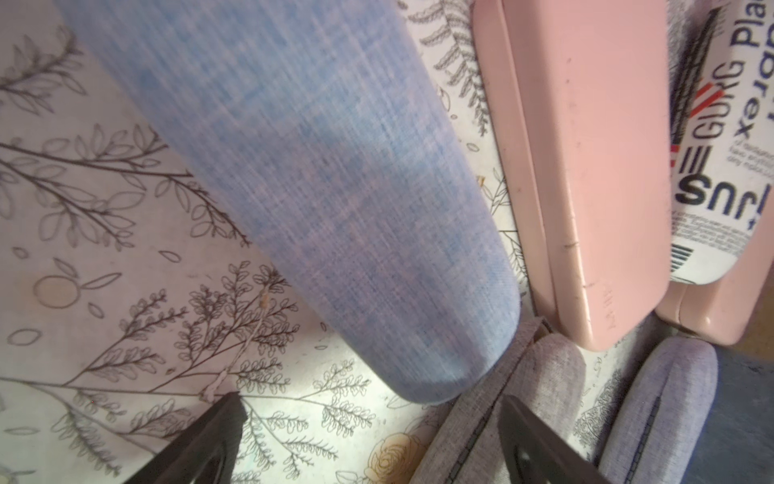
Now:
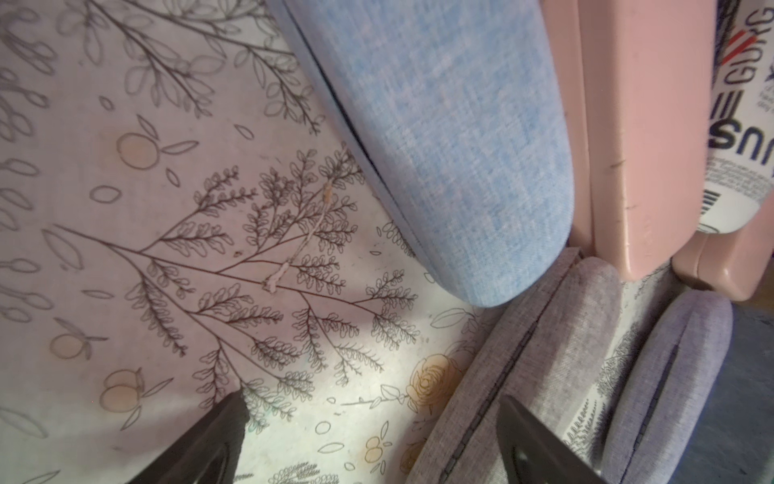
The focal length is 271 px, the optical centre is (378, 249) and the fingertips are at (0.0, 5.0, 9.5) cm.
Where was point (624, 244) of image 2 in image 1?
[585, 319]
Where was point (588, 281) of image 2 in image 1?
[542, 368]
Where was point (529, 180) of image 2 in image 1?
[457, 298]
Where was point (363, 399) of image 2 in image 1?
out of view
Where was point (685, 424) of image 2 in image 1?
[669, 481]
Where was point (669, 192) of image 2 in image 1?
[632, 263]
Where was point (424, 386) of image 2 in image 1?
[384, 466]
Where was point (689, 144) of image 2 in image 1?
[652, 214]
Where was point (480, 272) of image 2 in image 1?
[416, 382]
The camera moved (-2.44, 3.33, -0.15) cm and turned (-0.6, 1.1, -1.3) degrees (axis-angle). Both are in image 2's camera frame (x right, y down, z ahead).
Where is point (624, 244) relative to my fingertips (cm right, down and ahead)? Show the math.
In image 1: (585, 319)
Lens distortion: small
With the camera's turn undone = (585, 319) rotated by (0.6, -1.1, 1.3) degrees = (575, 320)
Shift in y = 320 - 244 = 76 px
Pixels from centre = 320 - 249 = 71 px
Depth = (focal length * move down - pixels from centre * move ahead) / shift = (271 * 3.33 - 71 * (-0.15)) / 76 = (902.43 - (-10.65)) / 76 = 913.08 / 76 = 12.0 cm
Right of the camera = (x - centre x) * depth / focal length = (624 - 378) * 12.0 / 271 = 10.9 cm
Down from the camera = (y - centre y) * depth / focal length = (244 - 249) * 12.0 / 271 = -0.2 cm
From the fingertips = (right, down, depth) - fingertips = (10.9, -0.2, 12.0) - (0.0, 5.0, 9.5) = (10.9, -5.2, 2.5) cm
Would closing now pinch that exact spot? no
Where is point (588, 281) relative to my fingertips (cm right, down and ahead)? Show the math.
In image 1: (542, 368)
Lens distortion: small
With the camera's turn undone = (542, 368) rotated by (0.6, -1.1, 1.3) degrees = (532, 367)
Shift in y = 367 - 281 = 86 px
Pixels from centre = 367 - 249 = 118 px
Depth = (focal length * move down - pixels from centre * move ahead) / shift = (271 * 3.33 - 118 * (-0.15)) / 86 = (902.43 - (-17.7)) / 86 = 920.13 / 86 = 10.7 cm
Right of the camera = (x - centre x) * depth / focal length = (588 - 378) * 10.7 / 271 = 8.3 cm
Down from the camera = (y - centre y) * depth / focal length = (281 - 249) * 10.7 / 271 = 1.3 cm
From the fingertips = (right, down, depth) - fingertips = (8.3, 1.3, 10.7) - (0.0, 5.0, 9.5) = (8.3, -3.7, 1.2) cm
Would closing now pinch that exact spot? no
